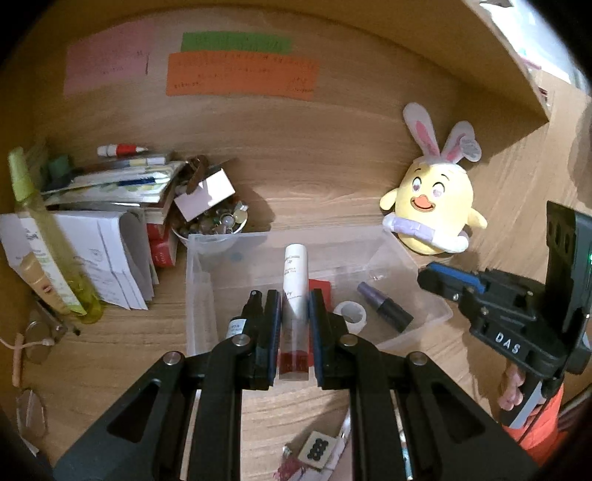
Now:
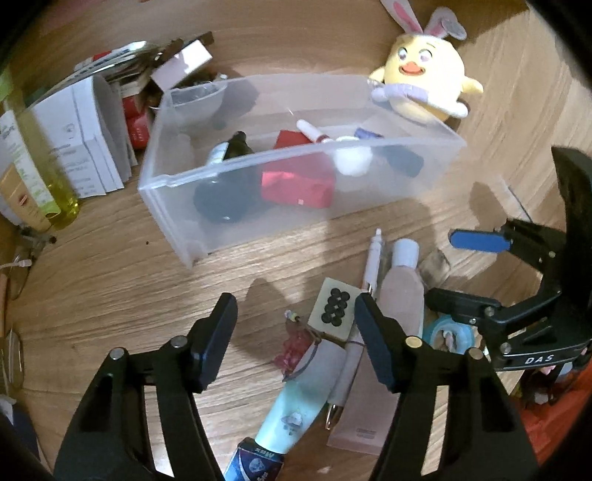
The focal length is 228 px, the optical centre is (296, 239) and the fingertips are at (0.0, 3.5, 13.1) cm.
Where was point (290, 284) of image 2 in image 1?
[288, 428]
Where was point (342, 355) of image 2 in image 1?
[318, 476]
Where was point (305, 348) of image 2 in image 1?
[294, 470]
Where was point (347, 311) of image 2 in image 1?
[325, 452]
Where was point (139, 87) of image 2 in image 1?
[163, 216]
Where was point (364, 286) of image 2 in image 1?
[339, 435]
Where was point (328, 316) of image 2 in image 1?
[312, 455]
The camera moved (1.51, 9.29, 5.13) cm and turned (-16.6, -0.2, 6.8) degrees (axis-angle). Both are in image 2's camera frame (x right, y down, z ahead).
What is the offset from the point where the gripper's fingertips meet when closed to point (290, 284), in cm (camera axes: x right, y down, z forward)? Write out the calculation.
Match in image 1: (288, 428)
Lens distortion: too large to triangulate
Depth: about 14.9 cm
Right of the camera = (x - centre x) * depth / focal length = (290 - 296) * 14.9 / 228 = -0.4 cm
Down from the camera = (y - centre y) * depth / focal length = (284 - 239) * 14.9 / 228 = 2.9 cm
From the fingertips = (right, down, depth) - fingertips = (-0.4, 2.9, 14.9) - (0.0, 3.5, 13.1) = (-0.4, -0.6, 1.8) cm
Between the fingers? no
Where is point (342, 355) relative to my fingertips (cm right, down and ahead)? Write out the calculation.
Match in image 1: (318, 476)
Lens distortion: too large to triangulate
Depth: about 11.3 cm
Right of the camera: about 2.6 cm
Down from the camera: about 6.4 cm
From the fingertips = (right, down, depth) - fingertips = (2.6, 6.4, 11.3) - (0.0, 3.5, 13.1) = (2.6, 2.9, -1.8) cm
Between the fingers? no
